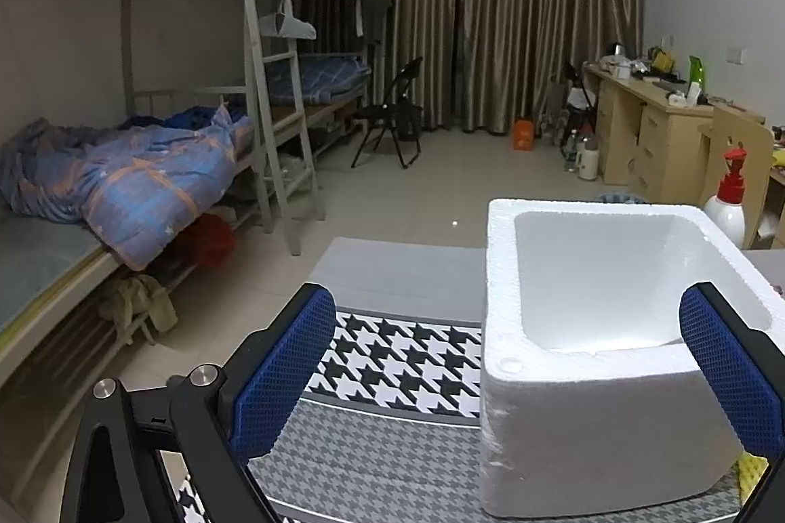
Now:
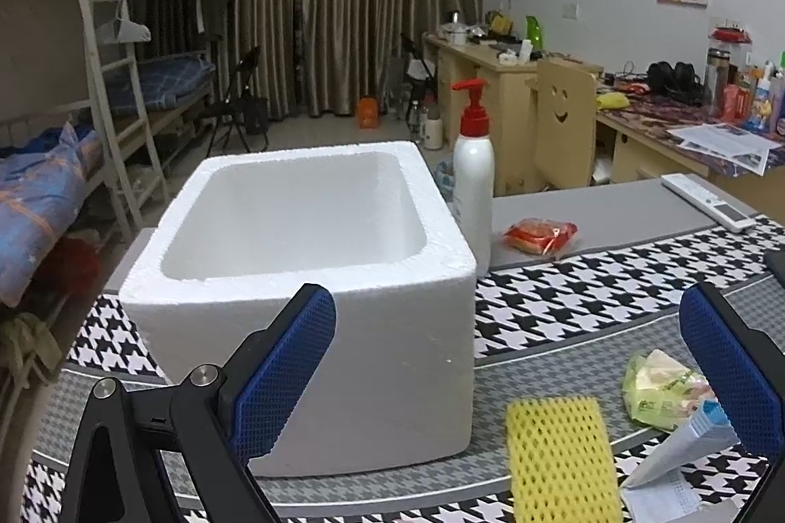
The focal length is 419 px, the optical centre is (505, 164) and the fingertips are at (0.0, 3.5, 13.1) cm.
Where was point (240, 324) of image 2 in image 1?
[654, 400]
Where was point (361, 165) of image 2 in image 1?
[656, 226]
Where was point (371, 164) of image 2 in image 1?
[664, 226]
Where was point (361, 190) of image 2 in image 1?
[650, 250]
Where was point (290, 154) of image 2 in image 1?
[589, 208]
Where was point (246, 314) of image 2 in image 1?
[661, 388]
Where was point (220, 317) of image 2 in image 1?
[628, 395]
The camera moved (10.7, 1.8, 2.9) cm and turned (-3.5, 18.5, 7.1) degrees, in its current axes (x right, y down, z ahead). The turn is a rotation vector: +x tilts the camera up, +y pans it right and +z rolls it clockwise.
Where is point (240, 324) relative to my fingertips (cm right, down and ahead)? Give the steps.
Same point in image 1: (654, 400)
Lens distortion: too large to triangulate
Depth by eye ≈ 11.9 cm
Right of the camera ≈ -9.5 cm
Down from the camera ≈ 5.7 cm
Offset = (right, down, depth) - fingertips = (-9.5, 5.7, 11.9) - (0.0, 3.5, 13.1) = (-9.5, 2.2, -1.2) cm
If I closed now, would that point be between the fingertips? no
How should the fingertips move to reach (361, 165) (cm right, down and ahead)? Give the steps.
Same point in image 1: (656, 226)
Lens distortion: too large to triangulate
Depth by eye ≈ 25.5 cm
Right of the camera ≈ -9.2 cm
Down from the camera ≈ 0.1 cm
Offset = (right, down, depth) - fingertips = (-9.2, 0.1, 25.5) - (0.0, 3.5, 13.1) = (-9.2, -3.4, 12.4) cm
If I closed now, would that point be between the fingertips? no
